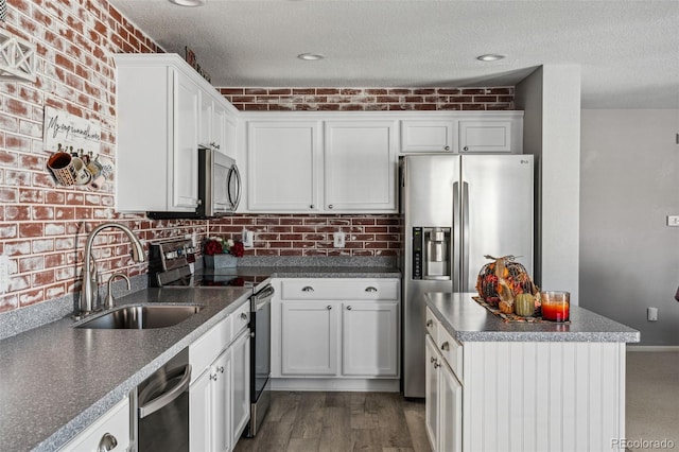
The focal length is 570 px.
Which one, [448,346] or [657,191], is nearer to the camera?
[448,346]

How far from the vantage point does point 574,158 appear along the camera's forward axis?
398cm

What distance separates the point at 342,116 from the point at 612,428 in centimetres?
298

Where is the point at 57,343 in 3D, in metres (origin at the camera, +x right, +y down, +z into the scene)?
(-0.93, 0.39, 1.90)

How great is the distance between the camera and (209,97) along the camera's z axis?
3.53 meters

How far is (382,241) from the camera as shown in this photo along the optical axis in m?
4.69

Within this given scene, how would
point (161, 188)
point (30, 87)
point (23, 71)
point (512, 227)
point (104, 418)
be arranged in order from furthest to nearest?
point (512, 227)
point (161, 188)
point (30, 87)
point (23, 71)
point (104, 418)

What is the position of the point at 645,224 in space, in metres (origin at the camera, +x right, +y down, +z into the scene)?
(2.99, -0.02, 5.59)

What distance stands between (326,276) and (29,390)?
2.87 meters

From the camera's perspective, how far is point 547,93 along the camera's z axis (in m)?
3.97

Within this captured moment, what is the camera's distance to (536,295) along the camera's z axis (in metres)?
2.41

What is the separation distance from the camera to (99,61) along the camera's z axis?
8.89ft

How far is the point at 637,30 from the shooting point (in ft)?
10.6

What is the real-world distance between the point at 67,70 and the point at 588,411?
2.48 m

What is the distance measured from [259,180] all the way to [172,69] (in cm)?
170

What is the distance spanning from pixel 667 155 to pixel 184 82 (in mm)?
4749

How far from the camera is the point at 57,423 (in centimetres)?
118

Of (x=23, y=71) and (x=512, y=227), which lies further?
(x=512, y=227)

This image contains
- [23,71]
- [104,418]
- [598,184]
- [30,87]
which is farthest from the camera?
[598,184]

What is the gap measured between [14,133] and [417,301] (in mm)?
2787

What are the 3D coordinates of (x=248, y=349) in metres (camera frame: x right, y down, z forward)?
(-0.52, 0.71, 3.29)

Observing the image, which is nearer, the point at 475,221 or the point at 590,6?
the point at 590,6

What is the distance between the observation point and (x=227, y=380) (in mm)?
2789
